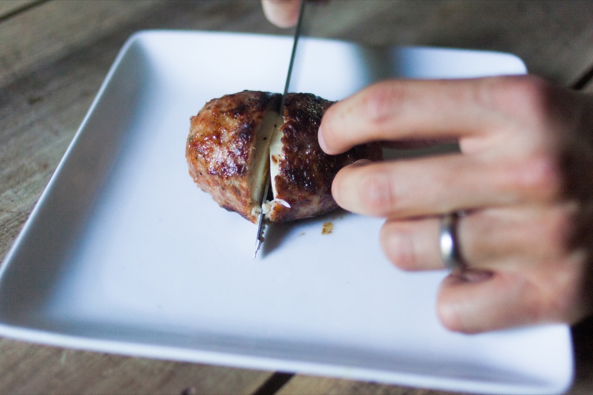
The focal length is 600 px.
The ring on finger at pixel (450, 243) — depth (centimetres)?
20.5 centimetres
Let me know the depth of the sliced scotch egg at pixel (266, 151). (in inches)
10.9 inches
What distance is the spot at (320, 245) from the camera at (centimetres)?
27.2 centimetres
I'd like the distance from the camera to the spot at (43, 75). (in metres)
0.361 metres
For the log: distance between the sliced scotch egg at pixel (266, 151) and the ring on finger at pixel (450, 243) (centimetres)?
10.4 centimetres
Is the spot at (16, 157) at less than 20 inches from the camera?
Yes
